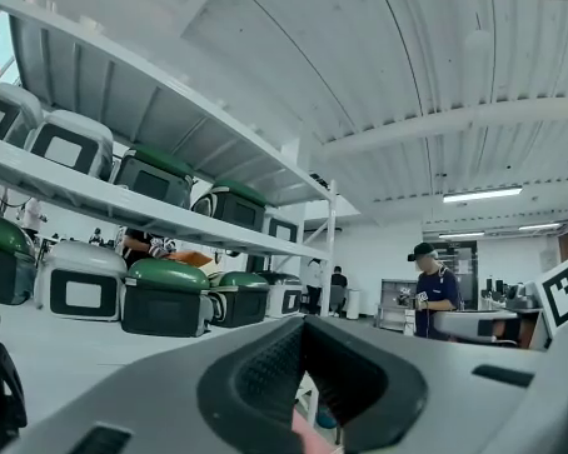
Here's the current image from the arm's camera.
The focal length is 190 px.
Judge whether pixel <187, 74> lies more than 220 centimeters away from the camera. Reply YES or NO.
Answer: NO
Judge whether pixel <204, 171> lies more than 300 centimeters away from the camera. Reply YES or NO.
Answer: NO
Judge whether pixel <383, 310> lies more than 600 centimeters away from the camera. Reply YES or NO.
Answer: NO
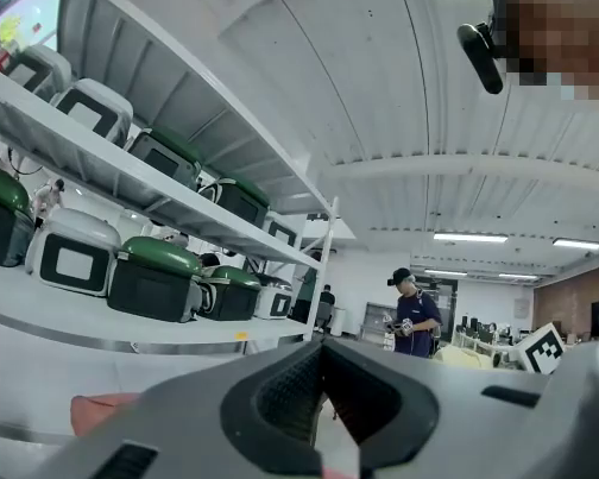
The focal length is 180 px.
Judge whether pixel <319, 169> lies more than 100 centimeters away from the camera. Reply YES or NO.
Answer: YES
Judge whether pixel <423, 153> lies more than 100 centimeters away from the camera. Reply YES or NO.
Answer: YES
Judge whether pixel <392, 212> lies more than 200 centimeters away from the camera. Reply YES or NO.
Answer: YES
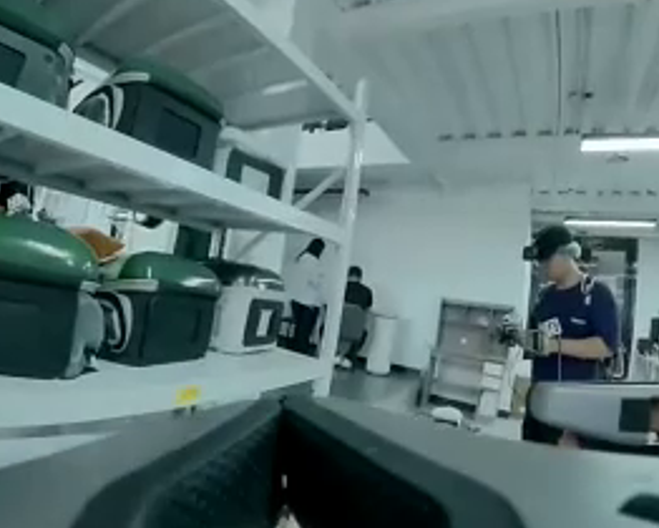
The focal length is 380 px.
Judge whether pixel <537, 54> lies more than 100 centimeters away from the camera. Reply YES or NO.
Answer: YES
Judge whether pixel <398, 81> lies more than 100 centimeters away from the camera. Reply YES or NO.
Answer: YES
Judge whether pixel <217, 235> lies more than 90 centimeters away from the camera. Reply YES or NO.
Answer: YES
